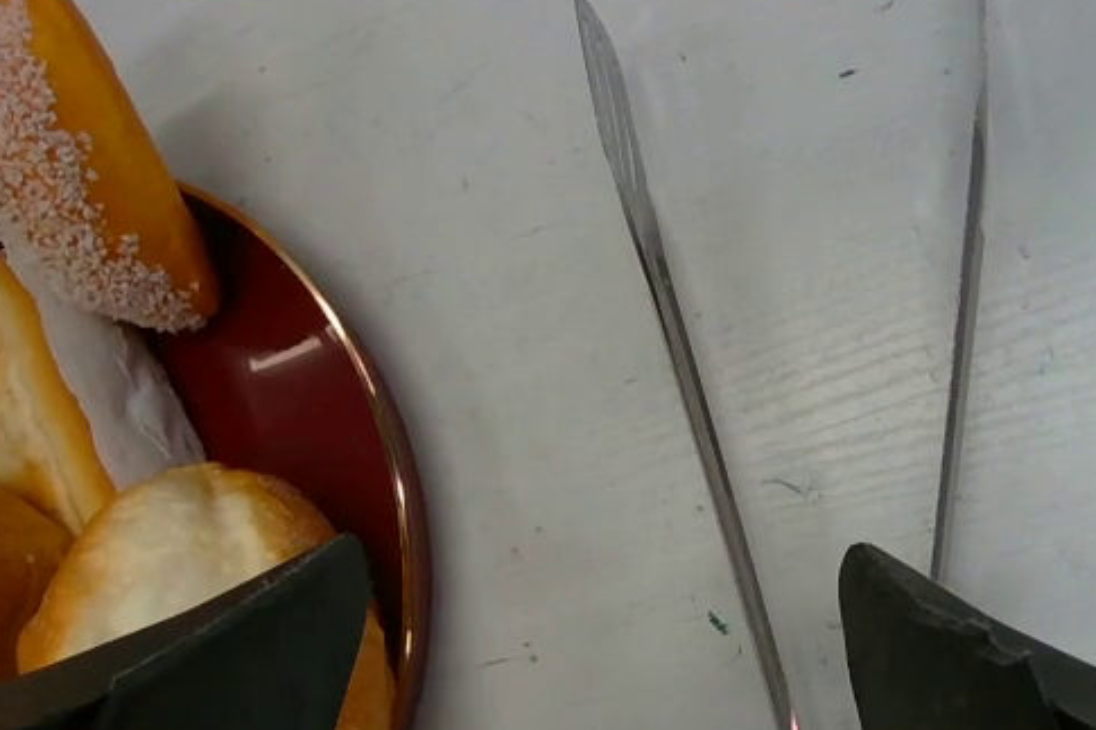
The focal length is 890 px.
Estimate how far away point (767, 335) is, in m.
0.263
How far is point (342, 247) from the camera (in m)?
0.313
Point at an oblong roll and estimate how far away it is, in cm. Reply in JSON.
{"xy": [62, 410], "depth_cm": 29.0}
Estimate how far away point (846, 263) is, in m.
0.257
